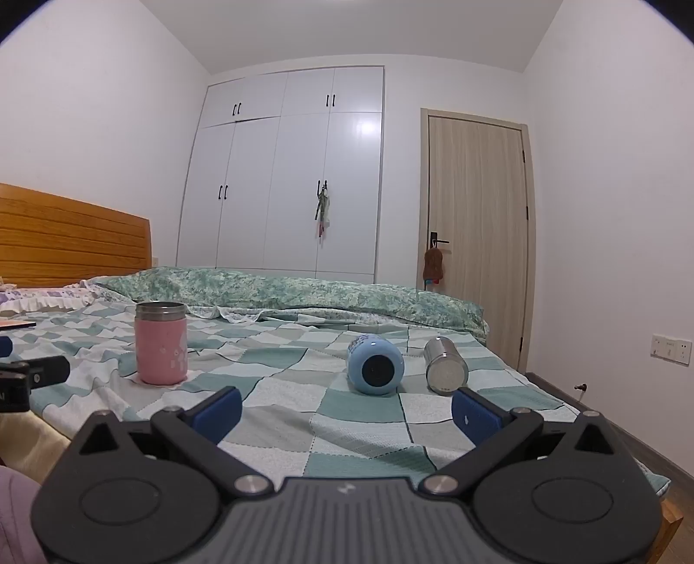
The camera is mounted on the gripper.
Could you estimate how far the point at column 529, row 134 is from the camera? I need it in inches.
83 inches.
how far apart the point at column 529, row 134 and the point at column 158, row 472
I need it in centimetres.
302 centimetres.
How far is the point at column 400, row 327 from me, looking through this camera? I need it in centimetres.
107 centimetres.
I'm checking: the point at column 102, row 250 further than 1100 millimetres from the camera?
Yes.
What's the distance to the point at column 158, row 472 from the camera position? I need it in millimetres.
52 millimetres.
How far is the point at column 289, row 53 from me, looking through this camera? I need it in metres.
2.23 metres.
